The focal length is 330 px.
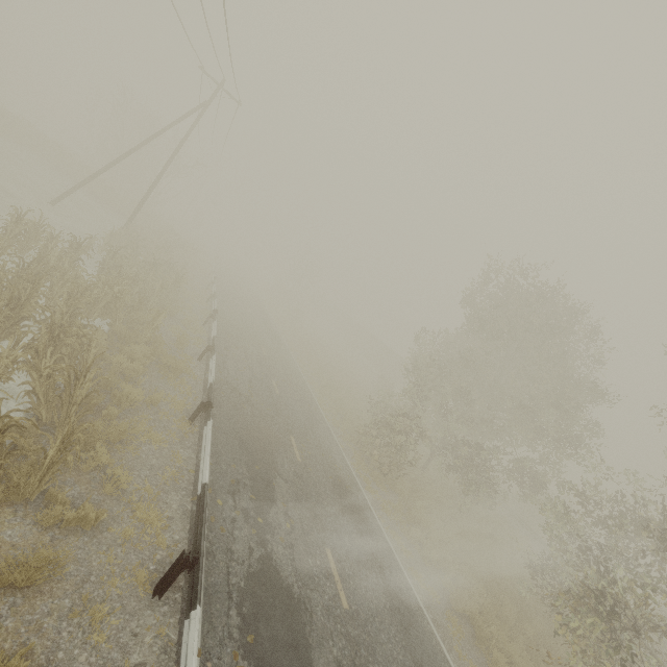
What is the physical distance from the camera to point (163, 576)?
5539 millimetres

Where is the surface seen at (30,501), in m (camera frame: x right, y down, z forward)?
(-4.98, 2.77, 5.48)

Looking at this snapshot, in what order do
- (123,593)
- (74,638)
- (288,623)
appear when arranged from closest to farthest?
(74,638), (123,593), (288,623)

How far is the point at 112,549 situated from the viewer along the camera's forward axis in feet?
18.6

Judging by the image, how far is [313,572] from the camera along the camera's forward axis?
25.9 feet

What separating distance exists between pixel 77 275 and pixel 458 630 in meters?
17.4

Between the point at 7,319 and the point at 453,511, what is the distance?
890 inches

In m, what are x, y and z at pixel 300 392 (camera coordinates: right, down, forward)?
(-1.94, 3.49, 19.75)

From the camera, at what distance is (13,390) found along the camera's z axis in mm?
7629

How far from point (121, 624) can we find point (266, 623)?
8.10 ft

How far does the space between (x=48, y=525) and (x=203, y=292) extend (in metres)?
22.0

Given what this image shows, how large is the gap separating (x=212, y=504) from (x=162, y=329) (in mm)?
9441

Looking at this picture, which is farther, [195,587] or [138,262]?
[138,262]

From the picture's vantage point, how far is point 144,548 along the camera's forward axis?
604 cm

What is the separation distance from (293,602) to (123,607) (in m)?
3.25

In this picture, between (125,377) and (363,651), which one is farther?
(125,377)

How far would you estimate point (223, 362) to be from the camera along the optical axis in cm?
1579

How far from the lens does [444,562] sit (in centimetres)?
1285

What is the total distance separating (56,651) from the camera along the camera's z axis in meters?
4.21

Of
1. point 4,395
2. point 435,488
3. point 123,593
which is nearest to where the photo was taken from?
point 123,593

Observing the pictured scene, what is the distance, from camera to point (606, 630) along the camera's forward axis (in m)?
8.69

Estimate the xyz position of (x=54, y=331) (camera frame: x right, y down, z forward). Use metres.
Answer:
(-6.43, -0.04, 7.69)

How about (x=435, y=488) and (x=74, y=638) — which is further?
(x=435, y=488)
